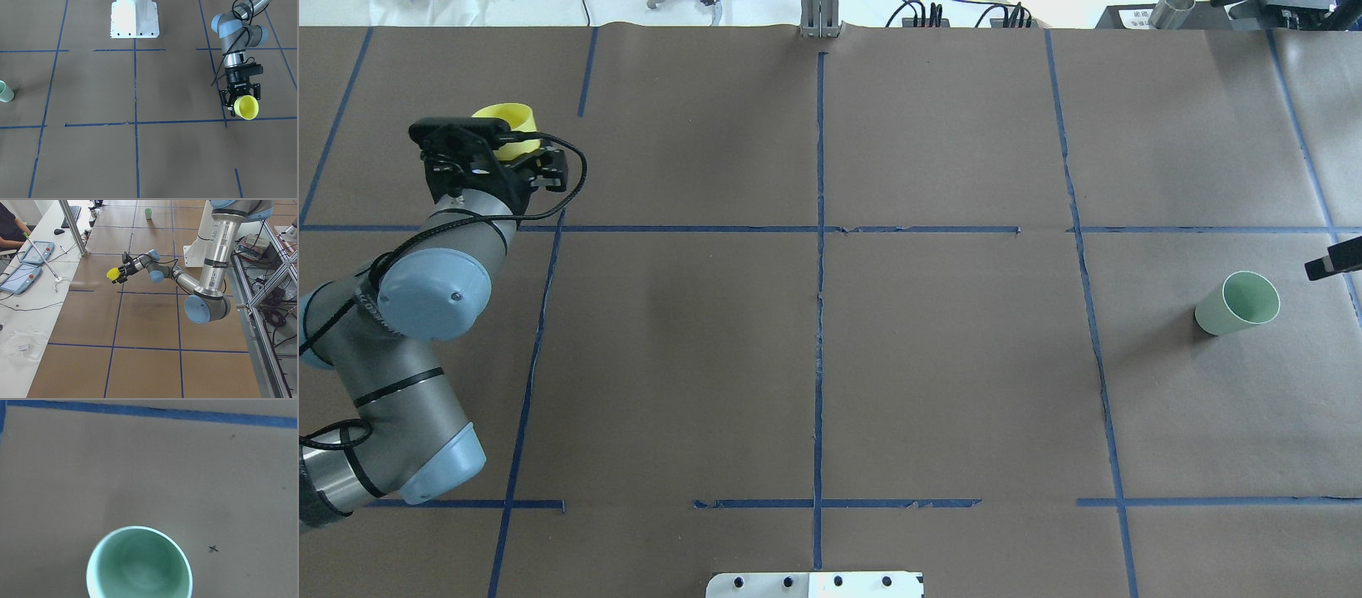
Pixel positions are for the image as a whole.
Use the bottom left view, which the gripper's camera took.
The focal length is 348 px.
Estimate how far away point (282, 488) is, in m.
0.315
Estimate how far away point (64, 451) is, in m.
0.361
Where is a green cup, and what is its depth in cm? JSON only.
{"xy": [140, 589], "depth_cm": 32.6}
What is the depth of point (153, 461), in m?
0.341
